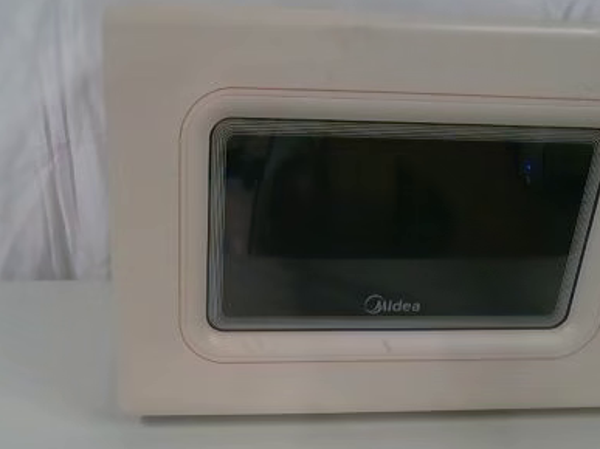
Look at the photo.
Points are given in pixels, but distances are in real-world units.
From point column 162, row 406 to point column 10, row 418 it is 4 inches.
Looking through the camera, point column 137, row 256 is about 13 inches away.
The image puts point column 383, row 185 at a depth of 14 inches.
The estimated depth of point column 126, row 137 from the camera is 12 inches.
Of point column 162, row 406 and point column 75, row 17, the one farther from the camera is point column 75, row 17.
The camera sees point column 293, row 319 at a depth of 15 inches.
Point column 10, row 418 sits 15 inches from the camera.
